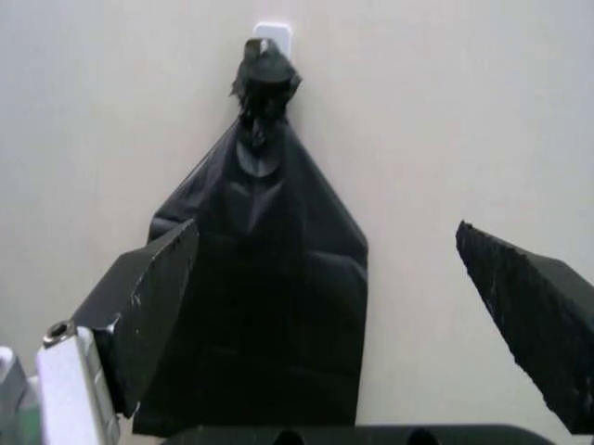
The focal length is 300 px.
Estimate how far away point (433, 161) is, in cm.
36.5
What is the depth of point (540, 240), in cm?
35.1
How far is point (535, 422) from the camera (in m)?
0.37
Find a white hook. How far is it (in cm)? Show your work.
Location: (271, 35)
Opposite edges: (258, 23), (291, 43)
Apparent size = sqrt((291 - 258)**2 + (43 - 23)**2) = 39 px
Real size ~ 4.8 cm
Depth = focal length * real size / apparent size = 300 * 4.8 / 39 = 36.9 cm
